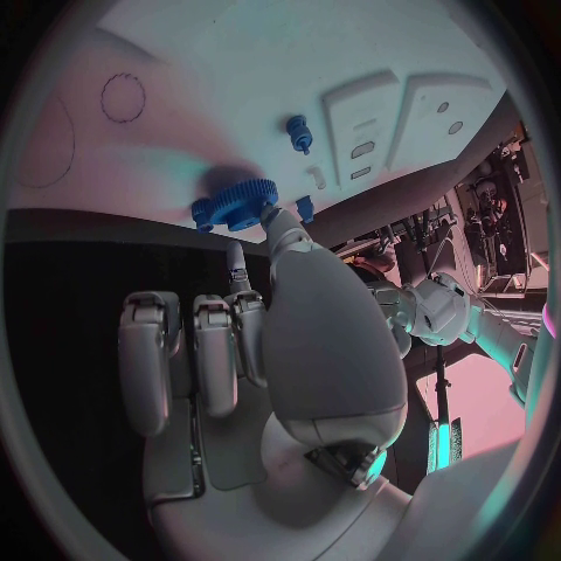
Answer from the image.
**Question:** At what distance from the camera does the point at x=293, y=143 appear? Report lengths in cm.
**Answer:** about 8.5cm

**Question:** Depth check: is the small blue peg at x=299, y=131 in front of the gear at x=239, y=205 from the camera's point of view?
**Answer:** yes

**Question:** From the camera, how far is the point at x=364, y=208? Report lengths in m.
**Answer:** about 0.284m

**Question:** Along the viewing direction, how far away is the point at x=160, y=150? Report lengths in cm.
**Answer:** about 6.7cm

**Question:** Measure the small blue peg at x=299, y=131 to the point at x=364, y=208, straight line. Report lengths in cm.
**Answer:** about 26.6cm

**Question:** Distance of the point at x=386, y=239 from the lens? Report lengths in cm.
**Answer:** about 109.0cm

